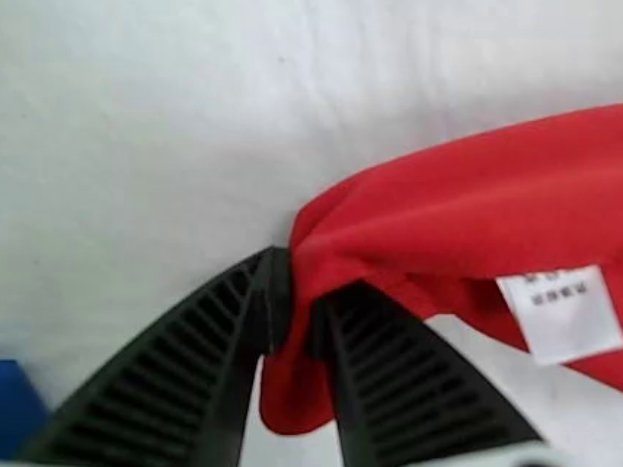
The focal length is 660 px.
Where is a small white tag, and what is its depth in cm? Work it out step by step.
Location: (561, 309)
Edges: (519, 323), (611, 300)
Span in the image = √((611 - 519)² + (323 - 300)²) = 95 px
Real span ≈ 1.9 cm
Depth = focal length · real span / span in the image = 660 · 1.9 / 95 = 13.2 cm
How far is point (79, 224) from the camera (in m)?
0.153
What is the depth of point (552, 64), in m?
0.131
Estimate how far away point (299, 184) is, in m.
0.144
